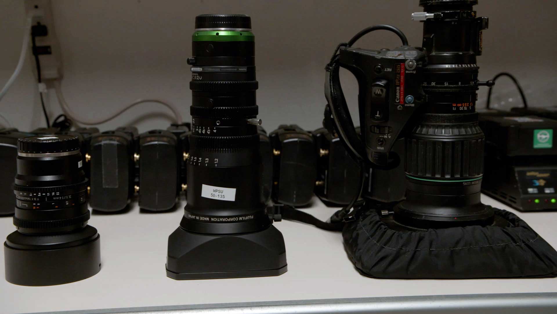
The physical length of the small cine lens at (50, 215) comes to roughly 5.9 inches.
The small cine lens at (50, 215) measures 3.0 inches across.
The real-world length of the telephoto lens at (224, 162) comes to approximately 10.7 inches.
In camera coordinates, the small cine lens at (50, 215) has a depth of 32.8 inches.
